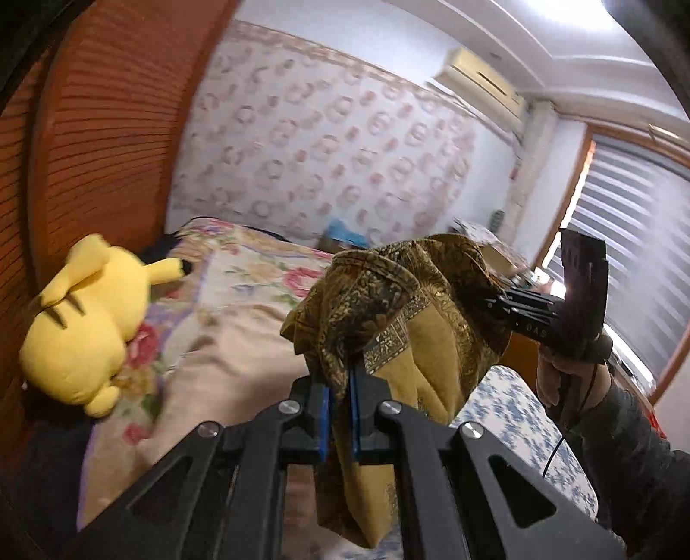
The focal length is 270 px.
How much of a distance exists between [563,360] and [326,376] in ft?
0.77

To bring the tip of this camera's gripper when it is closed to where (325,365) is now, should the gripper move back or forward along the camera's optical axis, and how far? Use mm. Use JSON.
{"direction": "back", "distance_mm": 32}

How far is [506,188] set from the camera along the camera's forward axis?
207.4 cm

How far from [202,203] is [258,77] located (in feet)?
3.35

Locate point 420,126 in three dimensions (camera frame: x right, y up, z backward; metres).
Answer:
(0.604, 1.239, -1.724)

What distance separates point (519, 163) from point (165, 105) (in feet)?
8.38

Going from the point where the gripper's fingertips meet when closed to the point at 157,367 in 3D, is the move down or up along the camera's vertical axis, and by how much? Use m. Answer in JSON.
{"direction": "down", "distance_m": 0.138}

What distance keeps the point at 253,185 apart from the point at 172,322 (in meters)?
1.47

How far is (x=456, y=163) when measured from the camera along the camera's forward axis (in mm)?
1909

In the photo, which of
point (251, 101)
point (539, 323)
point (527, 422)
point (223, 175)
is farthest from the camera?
point (223, 175)

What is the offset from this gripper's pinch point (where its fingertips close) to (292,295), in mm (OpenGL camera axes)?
(-189, -1, -867)

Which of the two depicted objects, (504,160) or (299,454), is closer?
(299,454)

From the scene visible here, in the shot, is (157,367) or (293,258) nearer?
(157,367)

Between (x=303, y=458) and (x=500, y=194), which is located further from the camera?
(x=500, y=194)

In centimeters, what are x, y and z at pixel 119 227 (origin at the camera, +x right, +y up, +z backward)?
(-67.0, 17.7, -57.4)

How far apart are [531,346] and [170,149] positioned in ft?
6.68

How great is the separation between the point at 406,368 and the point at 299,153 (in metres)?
1.88

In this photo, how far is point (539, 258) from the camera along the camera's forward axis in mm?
1680

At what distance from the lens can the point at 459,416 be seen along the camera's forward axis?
0.36 meters

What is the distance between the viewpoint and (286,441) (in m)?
0.07

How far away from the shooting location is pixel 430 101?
1.62m

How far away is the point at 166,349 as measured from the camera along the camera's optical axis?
0.49 metres

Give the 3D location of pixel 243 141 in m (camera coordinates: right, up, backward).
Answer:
(-0.696, 1.016, -1.568)

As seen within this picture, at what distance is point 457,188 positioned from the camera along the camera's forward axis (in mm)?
2021

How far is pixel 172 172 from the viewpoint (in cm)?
85.2

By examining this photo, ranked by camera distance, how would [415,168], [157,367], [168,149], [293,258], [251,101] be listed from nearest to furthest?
[157,367]
[168,149]
[293,258]
[251,101]
[415,168]

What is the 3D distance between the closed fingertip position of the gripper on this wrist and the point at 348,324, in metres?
0.03
